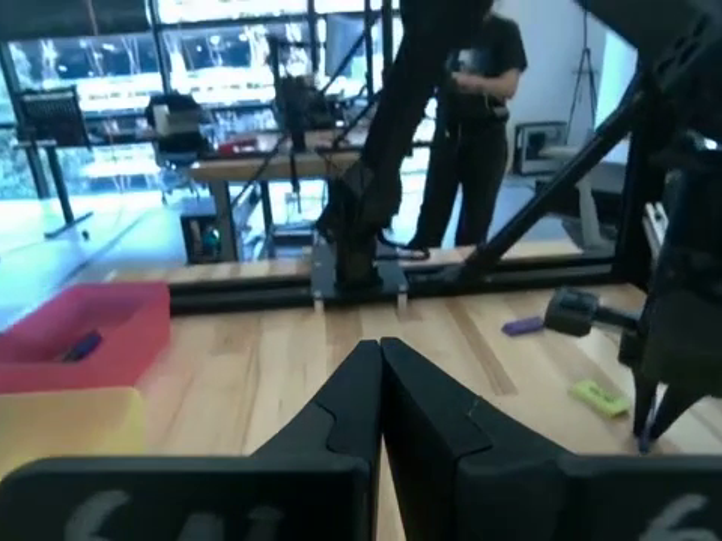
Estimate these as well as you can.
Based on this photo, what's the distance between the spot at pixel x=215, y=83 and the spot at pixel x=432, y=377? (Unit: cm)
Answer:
406.6 centimeters
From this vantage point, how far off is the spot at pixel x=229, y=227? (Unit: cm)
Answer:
193.6 centimeters
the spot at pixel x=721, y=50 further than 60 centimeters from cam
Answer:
No
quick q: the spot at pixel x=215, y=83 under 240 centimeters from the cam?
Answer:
No
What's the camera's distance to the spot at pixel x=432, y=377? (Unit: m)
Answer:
0.084 meters
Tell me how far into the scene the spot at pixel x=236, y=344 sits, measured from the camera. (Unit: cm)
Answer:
55.2 centimeters
